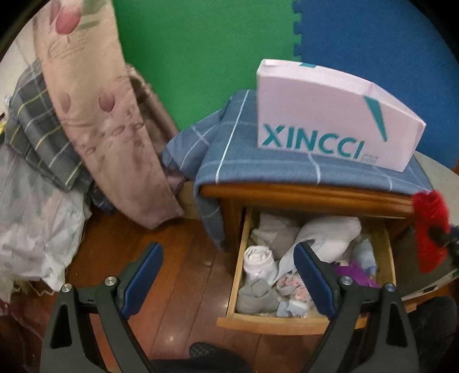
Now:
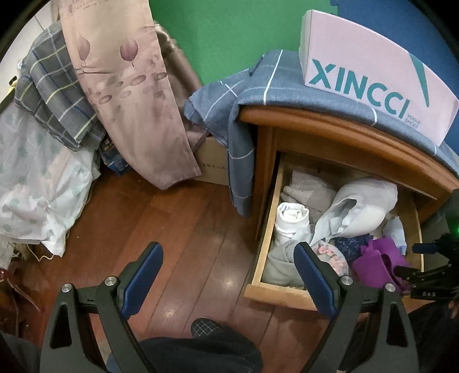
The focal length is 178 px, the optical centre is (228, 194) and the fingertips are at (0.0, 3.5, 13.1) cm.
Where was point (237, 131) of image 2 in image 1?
[201, 200]
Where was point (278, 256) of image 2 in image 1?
[247, 292]
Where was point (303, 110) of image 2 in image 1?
[250, 183]
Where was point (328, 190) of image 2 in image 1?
[292, 228]
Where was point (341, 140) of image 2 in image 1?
[289, 200]
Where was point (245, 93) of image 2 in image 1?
[202, 170]
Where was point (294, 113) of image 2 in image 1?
[243, 187]
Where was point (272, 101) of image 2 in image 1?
[223, 180]
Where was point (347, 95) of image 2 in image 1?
[298, 150]
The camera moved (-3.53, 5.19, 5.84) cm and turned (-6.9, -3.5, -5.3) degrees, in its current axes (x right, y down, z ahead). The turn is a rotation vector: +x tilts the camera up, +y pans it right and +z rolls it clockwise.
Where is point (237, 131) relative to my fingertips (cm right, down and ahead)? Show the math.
In image 1: (201, 200)
Lens distortion: small
Corrected for the turn = (201, 200) rotated by (6.9, 3.5, 5.3) degrees = (213, 177)
Shift in y = 177 − 131 = 46 px
Pixels from centre = 177 − 194 = -17 px
Depth = (focal length × move down − pixels from centre × move ahead) / shift = (178 × 5.19 − (-17) × 5.84) / 46 = (923.82 − (-99.28)) / 46 = 1023.1 / 46 = 22.2 cm
Right of the camera ≈ 1.1 cm
Down from the camera ≈ -8.3 cm
From the fingertips = (right, down, depth) − fingertips = (1.1, -8.3, 22.2) − (0.0, 3.5, 13.1) = (1.1, -11.8, 9.1) cm
Is that point where the fingertips would close? no
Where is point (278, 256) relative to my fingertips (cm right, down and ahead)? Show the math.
In image 1: (247, 292)
Lens distortion: too large to triangulate
Depth ≈ 22.5 cm
Right of the camera ≈ 6.8 cm
Down from the camera ≈ 8.5 cm
From the fingertips = (right, down, depth) − fingertips = (6.8, 8.5, 22.5) − (0.0, 3.5, 13.1) = (6.8, 5.0, 9.4) cm
Is that point where the fingertips would close? no
